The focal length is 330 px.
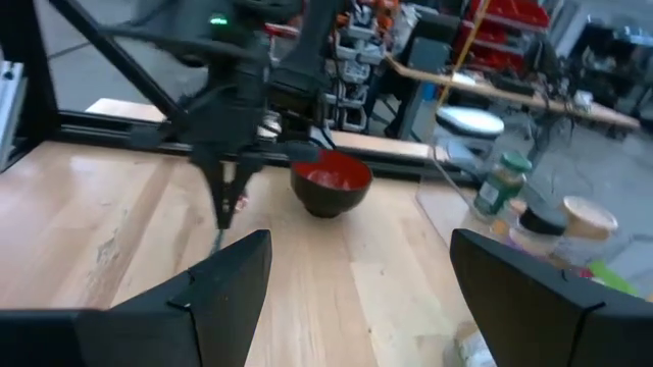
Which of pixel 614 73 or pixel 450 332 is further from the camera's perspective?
pixel 614 73

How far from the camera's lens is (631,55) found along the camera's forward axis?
4.053 metres

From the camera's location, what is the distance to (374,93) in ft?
7.726

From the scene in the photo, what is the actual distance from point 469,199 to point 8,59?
0.701 meters

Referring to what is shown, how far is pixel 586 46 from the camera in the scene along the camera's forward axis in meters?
4.171

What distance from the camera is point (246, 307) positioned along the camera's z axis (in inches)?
3.31

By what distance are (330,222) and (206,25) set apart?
28.5cm

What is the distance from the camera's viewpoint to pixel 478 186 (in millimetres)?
626

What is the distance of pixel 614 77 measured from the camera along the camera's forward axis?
13.678ft

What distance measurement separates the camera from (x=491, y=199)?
517 mm

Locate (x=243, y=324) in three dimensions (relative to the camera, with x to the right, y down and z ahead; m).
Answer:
(-0.021, 0.035, 0.082)

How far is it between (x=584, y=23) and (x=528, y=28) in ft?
3.049

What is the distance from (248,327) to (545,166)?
3.841 m

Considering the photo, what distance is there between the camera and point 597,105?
244.9 centimetres

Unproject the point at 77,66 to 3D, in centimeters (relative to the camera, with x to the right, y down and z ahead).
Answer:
(-214.0, -101.1, 278.1)

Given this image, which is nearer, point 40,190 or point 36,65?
point 40,190

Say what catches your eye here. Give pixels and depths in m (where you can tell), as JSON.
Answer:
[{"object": "wooden table", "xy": [123, 234], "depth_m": 0.356}, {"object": "red bowl", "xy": [329, 184]}]

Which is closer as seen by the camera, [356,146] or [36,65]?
[36,65]
